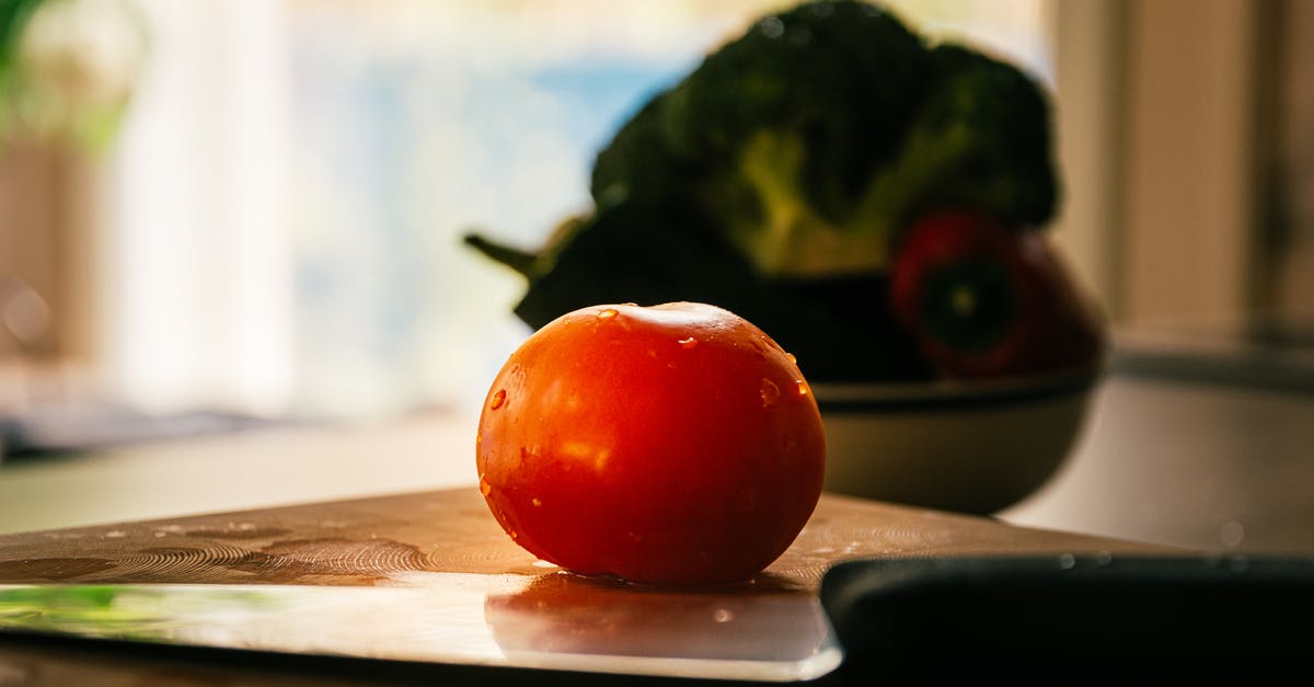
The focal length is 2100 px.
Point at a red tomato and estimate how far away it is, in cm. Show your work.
Location: (652, 445)
Endpoints: (481, 432), (822, 458)
Span in the image = sqrt((822 - 481)^2 + (458 - 432)^2) = 342 px
Physical span: about 7.2 cm
Depth = focal length * physical span / span in the image = 2100 * 7.2 / 342 = 44.2 cm
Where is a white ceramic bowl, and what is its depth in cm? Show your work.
Location: (952, 438)
Endpoints: (828, 451), (1080, 425)
Span in the image = sqrt((1080 - 828)^2 + (451 - 425)^2) = 253 px
Physical span: about 7.5 cm
Depth = focal length * physical span / span in the image = 2100 * 7.5 / 253 = 62.3 cm
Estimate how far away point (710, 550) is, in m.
0.44
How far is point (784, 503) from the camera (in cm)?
44.7
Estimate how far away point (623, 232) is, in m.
0.63
